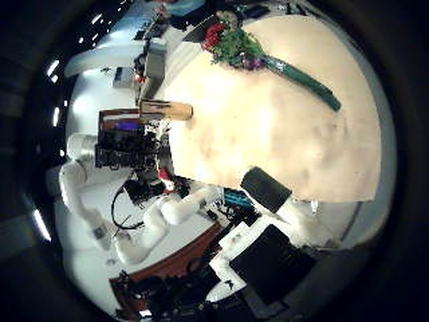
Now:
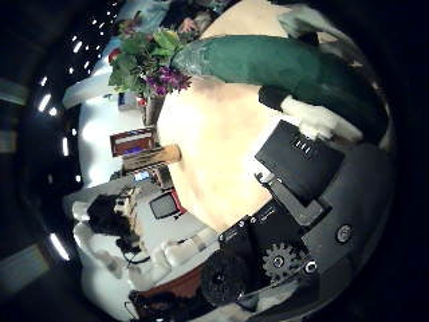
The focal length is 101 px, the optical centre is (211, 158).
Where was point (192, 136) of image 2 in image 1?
[212, 95]
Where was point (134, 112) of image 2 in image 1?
[127, 90]
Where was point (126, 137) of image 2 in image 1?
[115, 115]
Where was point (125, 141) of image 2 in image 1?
[113, 119]
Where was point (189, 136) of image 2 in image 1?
[209, 95]
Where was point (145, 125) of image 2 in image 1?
[136, 105]
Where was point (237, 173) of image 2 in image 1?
[252, 117]
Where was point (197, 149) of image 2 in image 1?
[215, 105]
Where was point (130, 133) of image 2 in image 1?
[119, 111]
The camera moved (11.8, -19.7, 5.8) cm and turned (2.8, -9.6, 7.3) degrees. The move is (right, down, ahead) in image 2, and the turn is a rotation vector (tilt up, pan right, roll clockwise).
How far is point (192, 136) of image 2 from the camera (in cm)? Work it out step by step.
Match in image 1: (212, 95)
Lens distortion: too large to triangulate
Depth by eye: about 39.3 cm
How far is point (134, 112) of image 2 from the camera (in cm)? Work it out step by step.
Match in image 1: (127, 90)
Lens distortion: too large to triangulate
Depth by eye: about 313.7 cm
